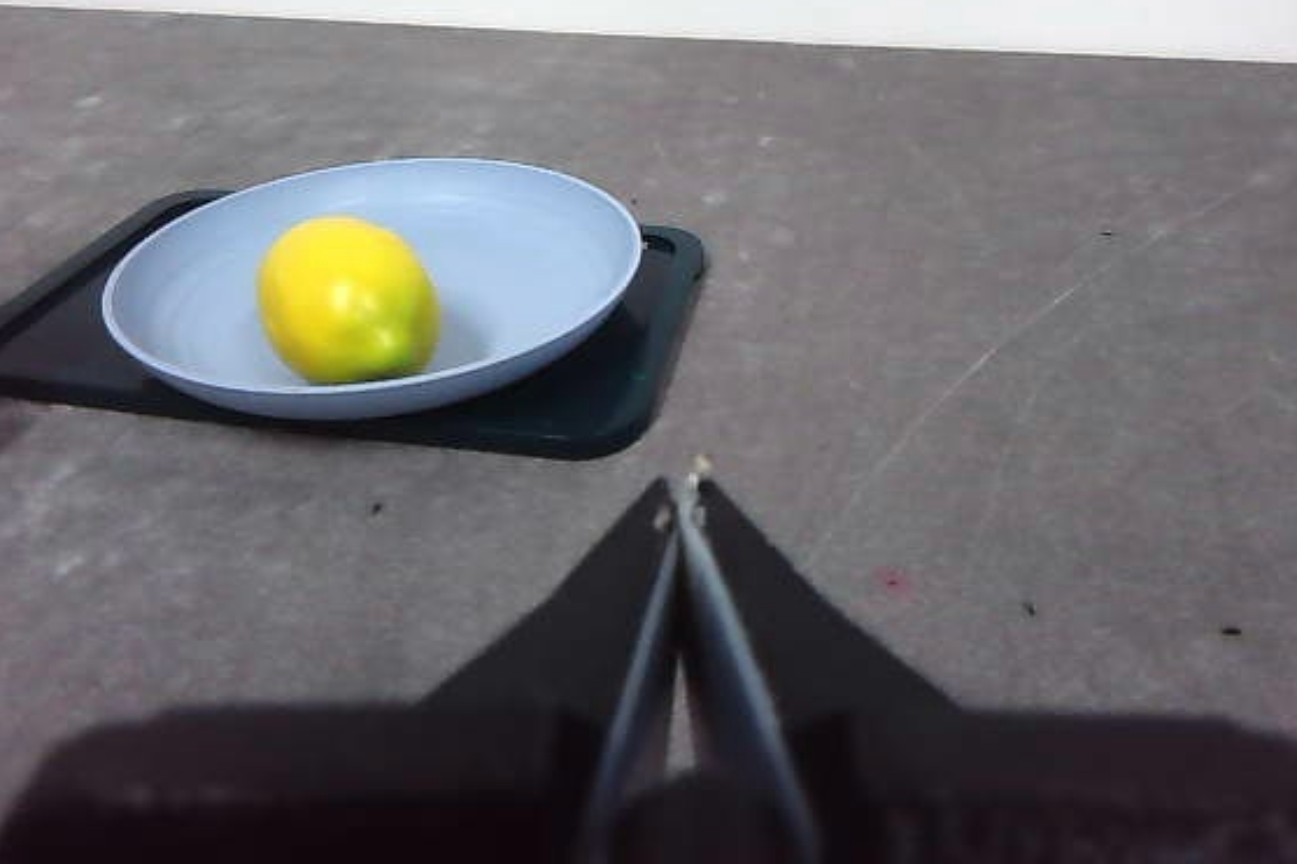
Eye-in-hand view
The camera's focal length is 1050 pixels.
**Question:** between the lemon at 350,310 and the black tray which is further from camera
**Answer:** The black tray

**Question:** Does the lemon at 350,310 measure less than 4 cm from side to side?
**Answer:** No

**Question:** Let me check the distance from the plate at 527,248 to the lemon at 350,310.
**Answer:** 12.3 cm

